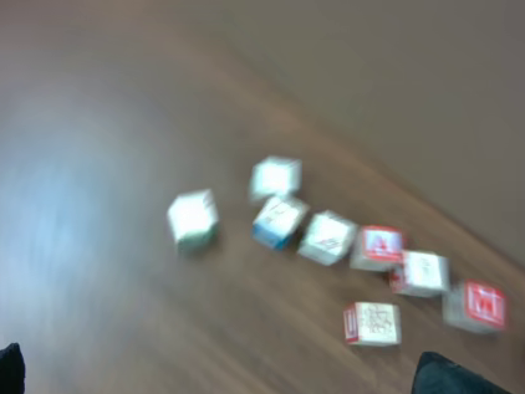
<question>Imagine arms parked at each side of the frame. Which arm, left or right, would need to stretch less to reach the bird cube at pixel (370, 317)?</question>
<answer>right</answer>
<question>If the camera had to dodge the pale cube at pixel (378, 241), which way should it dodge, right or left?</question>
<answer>left</answer>
